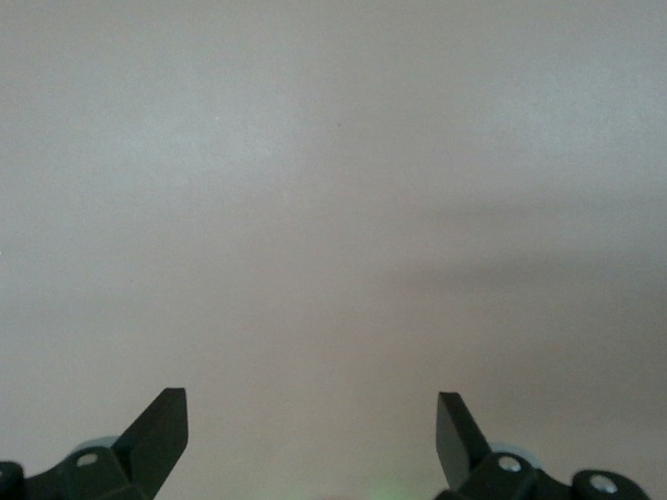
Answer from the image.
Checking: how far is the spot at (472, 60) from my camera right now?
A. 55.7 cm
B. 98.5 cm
A

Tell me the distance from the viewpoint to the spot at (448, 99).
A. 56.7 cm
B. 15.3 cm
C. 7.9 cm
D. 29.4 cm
A

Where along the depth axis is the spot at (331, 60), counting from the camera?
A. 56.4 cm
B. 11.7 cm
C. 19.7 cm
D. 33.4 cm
A

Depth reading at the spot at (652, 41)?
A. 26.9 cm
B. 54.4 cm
B

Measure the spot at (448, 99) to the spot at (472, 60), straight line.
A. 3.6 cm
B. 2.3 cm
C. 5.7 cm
C

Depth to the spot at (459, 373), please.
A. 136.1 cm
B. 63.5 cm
B

